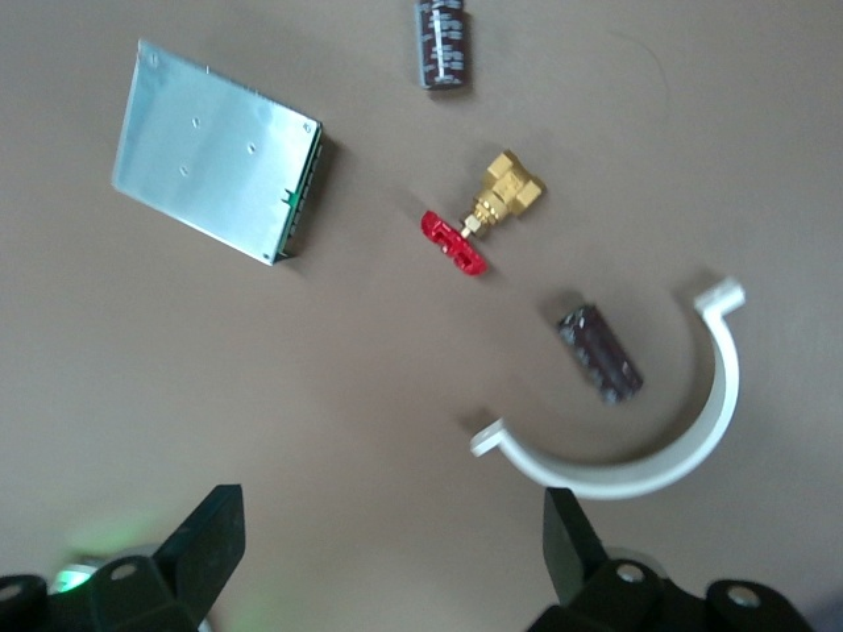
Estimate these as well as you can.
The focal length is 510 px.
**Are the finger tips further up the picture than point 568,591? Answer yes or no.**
yes

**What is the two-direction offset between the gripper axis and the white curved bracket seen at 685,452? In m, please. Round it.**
right: 0.18 m, then down: 0.04 m

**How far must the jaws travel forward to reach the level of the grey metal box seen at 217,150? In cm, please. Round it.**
roughly 18 cm

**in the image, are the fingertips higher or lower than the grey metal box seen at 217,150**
lower

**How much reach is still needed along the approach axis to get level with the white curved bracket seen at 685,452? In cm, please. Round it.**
roughly 17 cm

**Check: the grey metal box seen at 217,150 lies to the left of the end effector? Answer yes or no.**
yes

